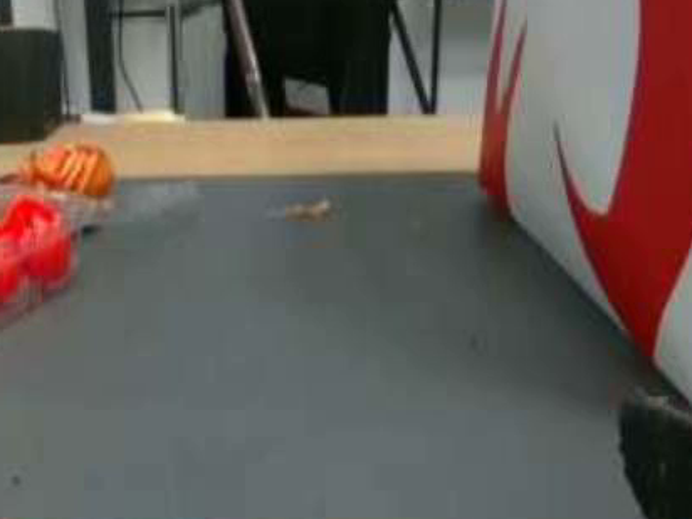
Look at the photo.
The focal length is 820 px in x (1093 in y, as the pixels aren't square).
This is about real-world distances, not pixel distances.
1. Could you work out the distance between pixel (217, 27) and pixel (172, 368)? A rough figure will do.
95 inches.
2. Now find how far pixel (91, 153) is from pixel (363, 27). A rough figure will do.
71 inches.
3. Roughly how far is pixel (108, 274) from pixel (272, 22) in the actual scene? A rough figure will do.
96 inches.
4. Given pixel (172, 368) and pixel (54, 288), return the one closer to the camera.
Pixel (172, 368).
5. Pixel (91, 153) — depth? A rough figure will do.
19 inches.
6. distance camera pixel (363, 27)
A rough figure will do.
88 inches.
